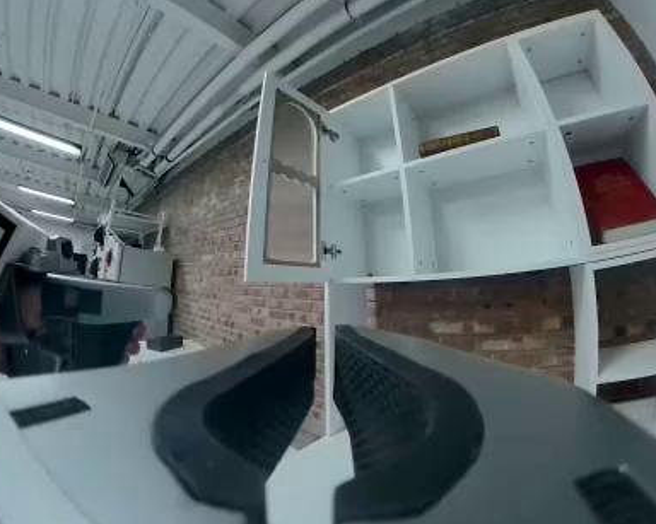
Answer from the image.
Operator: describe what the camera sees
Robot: A black-fingered gripper points at a white shelving unit with an open glass-paned door, against a brick wall in a workshop-like room.
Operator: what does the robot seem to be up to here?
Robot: Possibly reaching towards a wall cabinet
Operator: Length of the straight line joining the door @ (292, 186) and the spot at (400, 325)? Round it. Use a full sentence.
Robot: The segment joining the door @ (292, 186) and the spot at (400, 325) has a length of 65 centimetres.
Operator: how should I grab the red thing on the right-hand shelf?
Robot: Pinch its near edge, slide out gently
Operator: What distance is the door @ (292, 186) from the camera at? Round it. Use a full sentence.
Robot: From the viewpoint of this photo, the door @ (292, 186) is 74 centimetres away.
Operator: Taking depth into account, what's the distance between the spot at (128, 217) and the spot at (417, 154)? Round it. Use a full sentence.
Robot: Taking depth into account, the spot at (128, 217) and the spot at (417, 154) are 317 centimetres apart.
